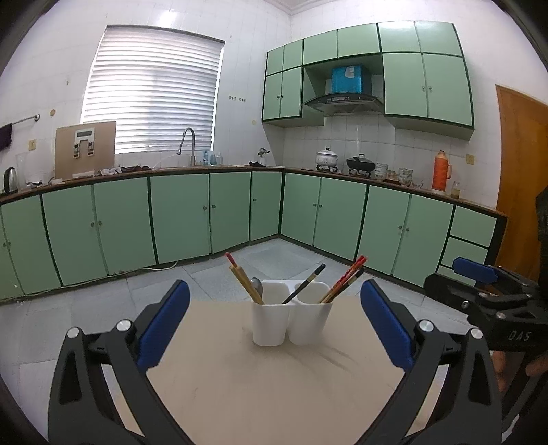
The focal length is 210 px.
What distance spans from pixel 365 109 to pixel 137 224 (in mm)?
2274

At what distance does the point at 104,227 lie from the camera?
110.3 cm

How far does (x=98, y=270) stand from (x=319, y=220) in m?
1.952

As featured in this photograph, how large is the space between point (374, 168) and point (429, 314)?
132.0cm

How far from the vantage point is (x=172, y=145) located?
180.1 centimetres

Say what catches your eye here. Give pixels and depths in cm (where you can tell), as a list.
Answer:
- thermos (441, 170): 119.4 cm
- metal spoon (257, 287)
- small beige table (260, 383): 28.9 cm
- black utensil (307, 282): 32.3 cm
- white two-compartment utensil holder (291, 320): 36.8 cm
- wooden door (521, 154)

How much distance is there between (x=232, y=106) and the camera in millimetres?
2116

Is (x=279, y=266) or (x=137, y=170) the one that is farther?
(x=279, y=266)

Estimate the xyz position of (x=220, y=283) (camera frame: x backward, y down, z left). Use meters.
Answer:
(-1.446, 0.424, 0.392)

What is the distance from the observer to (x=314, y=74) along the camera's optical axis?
1975 mm

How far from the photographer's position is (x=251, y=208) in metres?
2.024

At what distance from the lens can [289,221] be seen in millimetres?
2260

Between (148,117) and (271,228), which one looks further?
(271,228)

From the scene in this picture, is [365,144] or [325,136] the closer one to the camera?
[365,144]

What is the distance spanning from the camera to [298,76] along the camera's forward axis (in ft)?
6.237

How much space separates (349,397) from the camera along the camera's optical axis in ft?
0.834

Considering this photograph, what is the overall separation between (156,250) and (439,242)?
83.75 inches

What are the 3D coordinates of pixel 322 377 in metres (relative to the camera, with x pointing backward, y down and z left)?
(-0.304, 0.277, -0.087)
